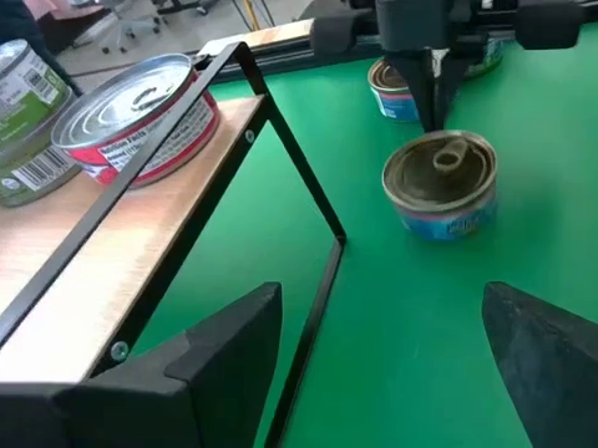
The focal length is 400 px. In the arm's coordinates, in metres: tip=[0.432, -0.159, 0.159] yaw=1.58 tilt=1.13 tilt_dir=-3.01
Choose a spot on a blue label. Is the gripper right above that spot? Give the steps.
Blue label: at (440, 187)
Spot straight below the gripper: below the picture
Error right in the picture ≈ 0.030 m
Error up in the picture ≈ 0.175 m
Picture right, in the arm's axes = (cos(yaw), sin(yaw)) = (cos(1.58), sin(1.58)) = (-0.009, 1.000)
Picture up, in the arm's axes = (-sin(yaw), cos(yaw)) = (-1.000, -0.009)
Move = error right × picture right + error up × picture up = 0.030 × (-0.009, 1.000) + 0.175 × (-1.000, -0.009) = (-0.175, 0.028) m
Target = tip + move = (0.432, -0.159) + (-0.175, 0.028) = (0.257, -0.131) m
Length of the move = √((-0.175)² + 0.028²) = 0.177 m
Lined up (within 0.02 m)? 0.177 ≥ 0.02, so no
